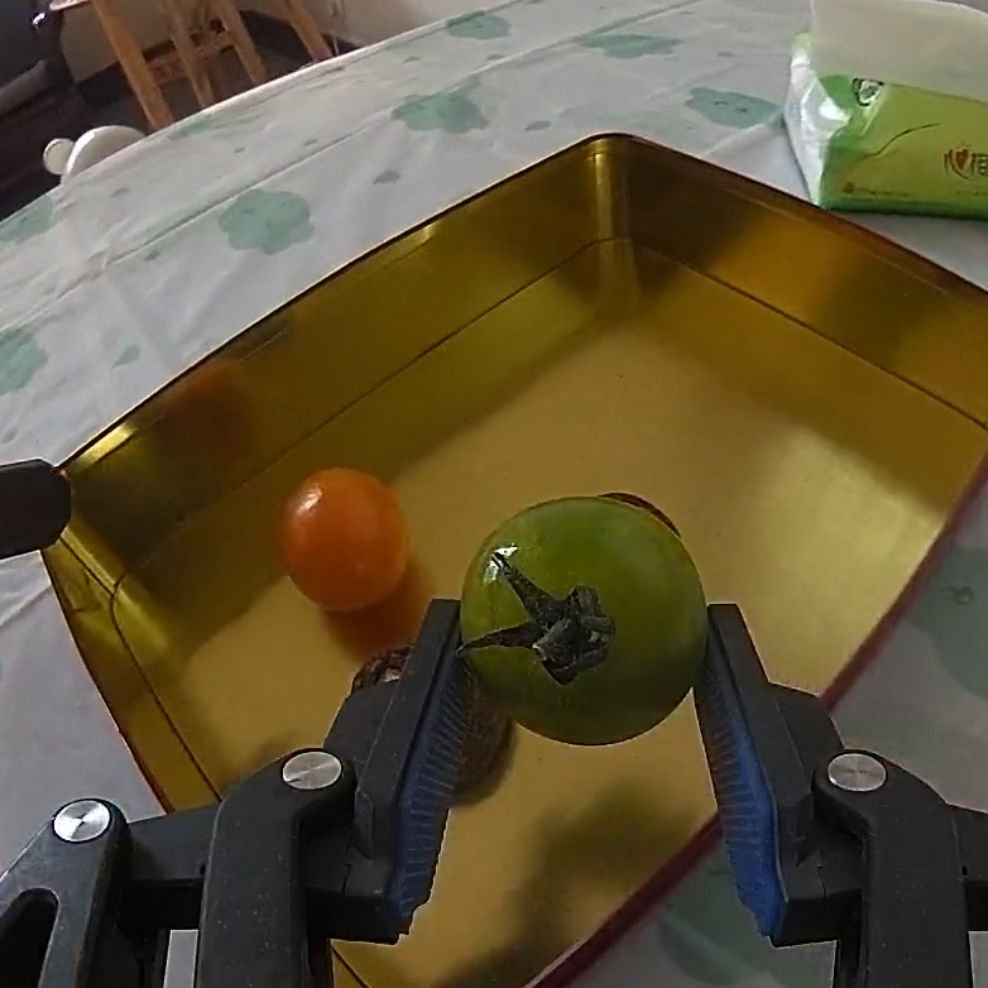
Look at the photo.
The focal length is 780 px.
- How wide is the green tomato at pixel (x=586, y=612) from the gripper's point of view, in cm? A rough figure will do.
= 3
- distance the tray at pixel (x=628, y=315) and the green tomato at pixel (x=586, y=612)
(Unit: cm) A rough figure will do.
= 19
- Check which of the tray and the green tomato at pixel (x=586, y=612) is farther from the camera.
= tray
